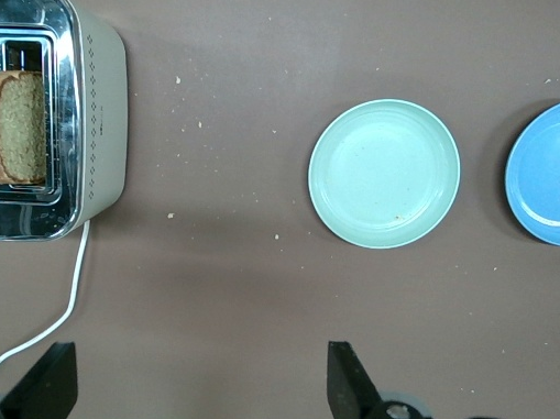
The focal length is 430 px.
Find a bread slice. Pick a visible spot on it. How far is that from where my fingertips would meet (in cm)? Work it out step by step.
Where the fingertips would meet: at (203, 350), depth ≈ 16.4 cm
Bread slice: at (10, 96), depth ≈ 37.5 cm
Forward = object depth - fingertip depth = 37.5 - 16.4 = 21.1 cm
Right of the fingertips ≈ -18.4 cm
Down from the fingertips ≈ -14.5 cm
Distance = sqrt(forward^2 + right^2 + down^2) = sqrt(21.1^2 + (-18.4)^2 + (-14.5)^2) = 31.5 cm
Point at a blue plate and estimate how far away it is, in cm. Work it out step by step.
Pixel: (542, 162)
Edge pixels: (541, 113), (541, 239)
Size in pixels = 239 - 113 = 126 px
Physical size ≈ 16.7 cm
Distance from the camera = focal length * physical size / size in pixels = 430 * 16.7 / 126 = 57.0 cm
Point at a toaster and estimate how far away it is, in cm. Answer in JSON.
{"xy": [0, 22], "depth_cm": 38.3}
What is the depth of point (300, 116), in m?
0.567
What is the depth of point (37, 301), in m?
0.624
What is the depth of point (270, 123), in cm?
57.0
